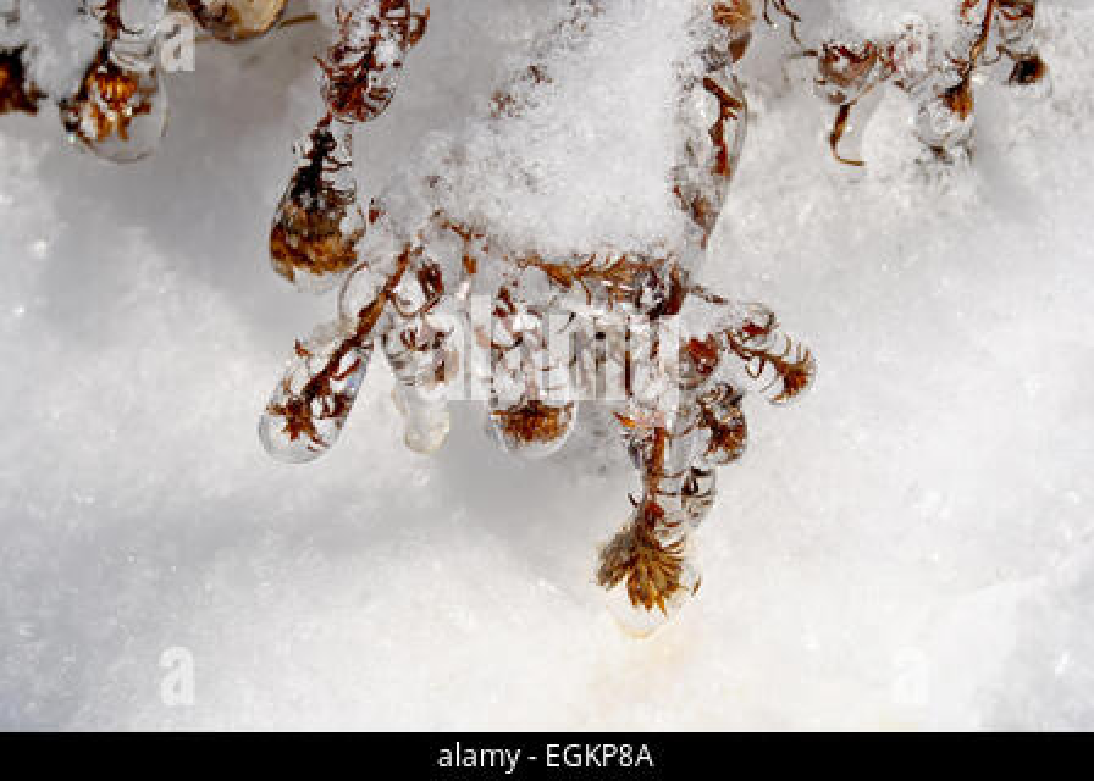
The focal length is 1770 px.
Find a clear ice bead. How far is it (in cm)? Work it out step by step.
Location: (318, 213)
Opposite edges: (306, 291), (335, 123)
Size in pixels = sqrt((335 - 306)^2 + (291 - 123)^2) = 170 px
Physical size ≈ 2.1 cm
Distance from the camera = focal length * physical size / size in pixels = 1770 * 2.1 / 170 = 21.9 cm
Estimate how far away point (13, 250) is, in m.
0.225
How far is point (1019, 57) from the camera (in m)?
0.241
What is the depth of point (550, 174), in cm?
21.2
